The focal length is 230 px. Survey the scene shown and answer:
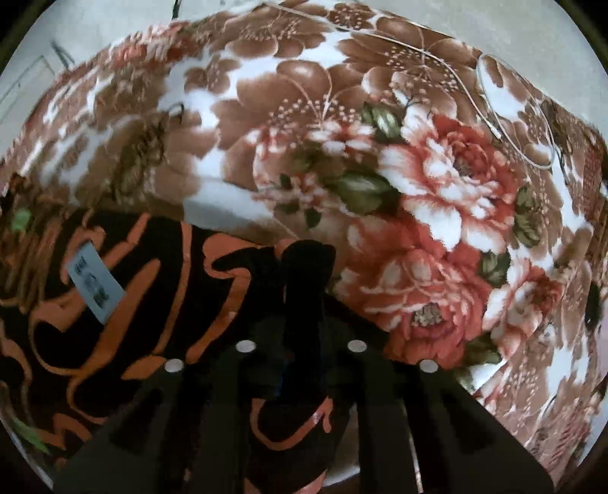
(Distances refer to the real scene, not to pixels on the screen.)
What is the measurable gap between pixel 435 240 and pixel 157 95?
403mm

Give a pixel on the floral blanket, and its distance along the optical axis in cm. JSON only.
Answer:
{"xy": [437, 182], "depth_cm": 20.1}

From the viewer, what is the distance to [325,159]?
201 millimetres

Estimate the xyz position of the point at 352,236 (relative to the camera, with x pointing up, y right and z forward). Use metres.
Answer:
(0.007, 0.036, 0.174)

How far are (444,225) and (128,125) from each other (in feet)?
1.314

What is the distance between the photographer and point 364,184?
19.4cm

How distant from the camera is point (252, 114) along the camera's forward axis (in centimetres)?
21.9

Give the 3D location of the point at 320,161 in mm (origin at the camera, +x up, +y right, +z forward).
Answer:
(75, 14, 199)

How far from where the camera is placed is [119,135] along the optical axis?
21.7 centimetres

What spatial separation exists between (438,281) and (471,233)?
6.7cm

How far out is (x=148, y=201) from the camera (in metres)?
0.182

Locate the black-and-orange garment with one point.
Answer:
[152, 304]

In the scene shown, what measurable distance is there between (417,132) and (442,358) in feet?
0.739

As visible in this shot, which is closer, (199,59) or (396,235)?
(396,235)

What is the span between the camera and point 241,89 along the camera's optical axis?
22.6 cm

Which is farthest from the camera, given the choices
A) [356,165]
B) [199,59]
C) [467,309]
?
[199,59]

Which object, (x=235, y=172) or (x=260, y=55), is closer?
(x=235, y=172)

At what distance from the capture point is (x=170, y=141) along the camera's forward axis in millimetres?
210

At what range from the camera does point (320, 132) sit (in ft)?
0.705
